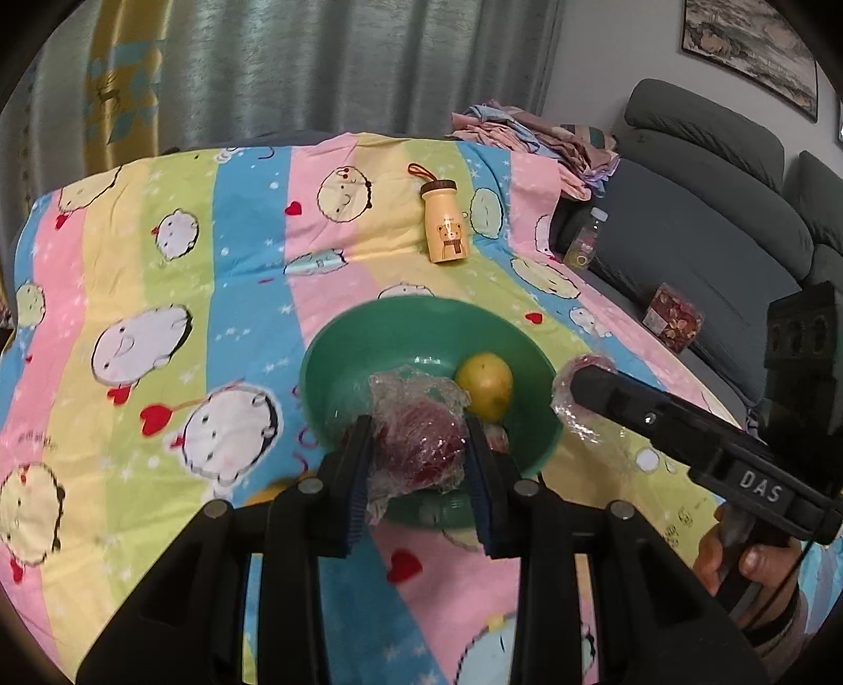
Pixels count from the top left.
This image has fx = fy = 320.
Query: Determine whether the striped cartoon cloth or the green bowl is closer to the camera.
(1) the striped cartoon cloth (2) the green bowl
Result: (2)
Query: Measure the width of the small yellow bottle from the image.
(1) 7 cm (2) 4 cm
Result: (1)
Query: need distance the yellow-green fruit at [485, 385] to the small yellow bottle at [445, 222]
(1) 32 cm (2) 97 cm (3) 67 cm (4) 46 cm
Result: (1)
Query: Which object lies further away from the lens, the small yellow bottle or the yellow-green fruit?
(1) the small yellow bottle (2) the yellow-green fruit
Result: (1)
